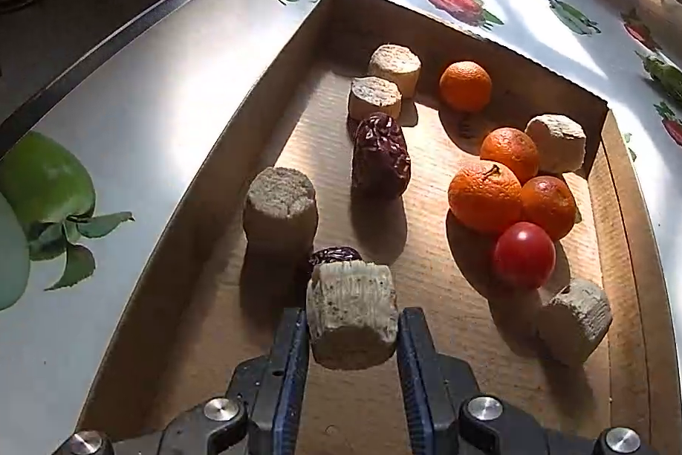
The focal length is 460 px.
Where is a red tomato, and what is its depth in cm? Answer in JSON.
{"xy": [522, 256], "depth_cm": 18.2}
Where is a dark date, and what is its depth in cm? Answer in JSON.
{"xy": [382, 169], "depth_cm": 19.1}
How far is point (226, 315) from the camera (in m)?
0.158
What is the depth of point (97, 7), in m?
1.425
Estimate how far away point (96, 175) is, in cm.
16.8
